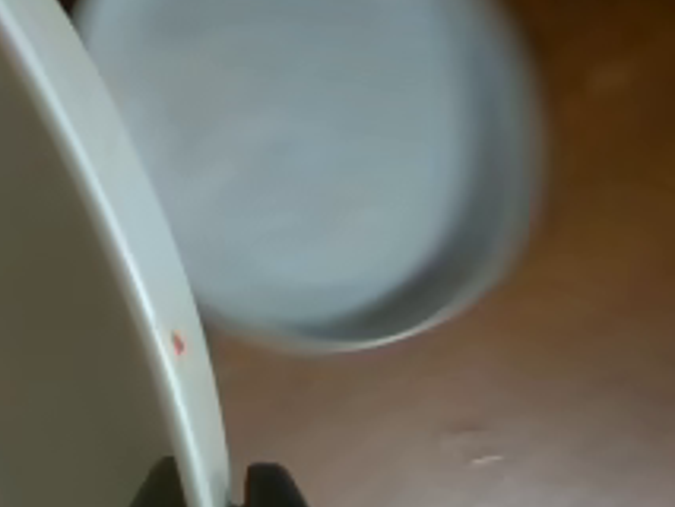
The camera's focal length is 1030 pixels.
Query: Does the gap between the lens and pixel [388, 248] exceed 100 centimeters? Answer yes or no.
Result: no
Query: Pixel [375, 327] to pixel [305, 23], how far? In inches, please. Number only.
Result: 4.8
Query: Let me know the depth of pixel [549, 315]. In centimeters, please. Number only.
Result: 43.7
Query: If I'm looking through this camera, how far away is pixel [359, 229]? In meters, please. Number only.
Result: 0.397
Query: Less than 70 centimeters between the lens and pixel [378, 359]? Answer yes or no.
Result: yes
